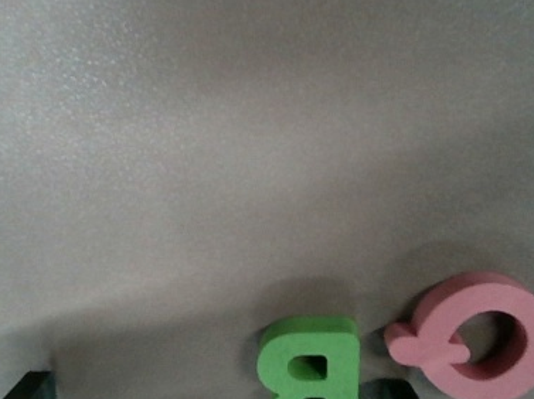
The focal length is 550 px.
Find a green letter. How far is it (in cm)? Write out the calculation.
Location: (309, 360)
Edge pixels: (261, 379), (359, 379)
Apparent size = 359 − 261 = 98 px
Real size ≈ 2.4 cm
Distance = focal length × real size / apparent size = 550 × 2.4 / 98 = 13.5 cm
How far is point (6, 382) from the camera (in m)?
0.148
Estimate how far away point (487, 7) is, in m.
0.115
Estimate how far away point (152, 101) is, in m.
0.125
